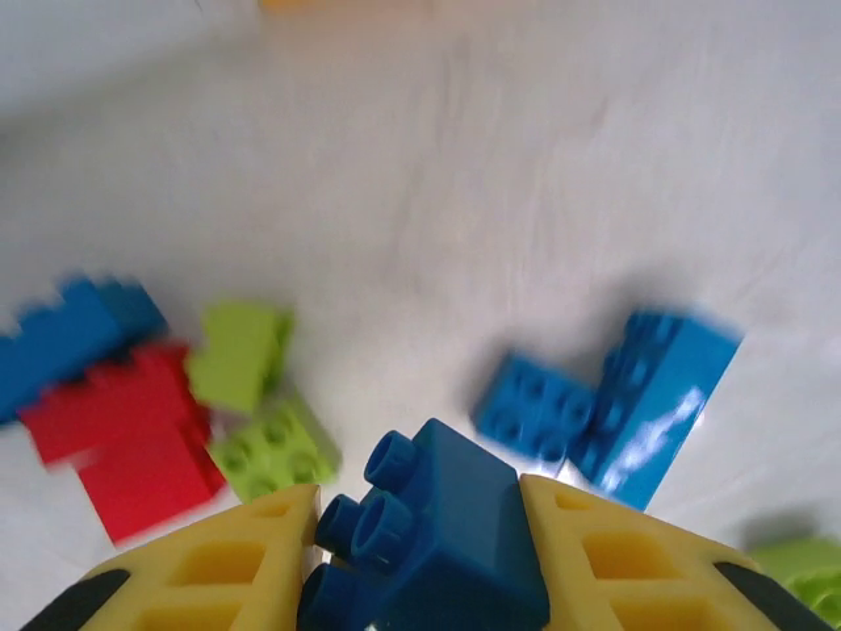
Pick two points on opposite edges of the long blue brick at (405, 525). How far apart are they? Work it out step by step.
Physical size: about 3.1 cm
Opposite edges: (318, 525), (527, 525)
Apparent size = 527 - 318 = 209 px
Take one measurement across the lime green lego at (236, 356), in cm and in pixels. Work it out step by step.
Physical size: about 3.3 cm
Opposite edges: (223, 407), (251, 302)
Apparent size = sqrt((251 - 223)^2 + (407 - 302)^2) = 109 px
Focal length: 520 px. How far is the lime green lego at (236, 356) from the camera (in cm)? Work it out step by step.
Depth = focal length * physical size / apparent size = 520 * 3.3 / 109 = 15.7 cm
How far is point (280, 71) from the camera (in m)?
0.181
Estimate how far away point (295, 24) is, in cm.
18.0
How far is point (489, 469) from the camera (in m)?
0.086
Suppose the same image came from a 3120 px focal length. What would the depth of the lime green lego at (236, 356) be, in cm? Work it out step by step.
Depth = focal length * physical size / apparent size = 3120 * 3.3 / 109 = 94.5 cm
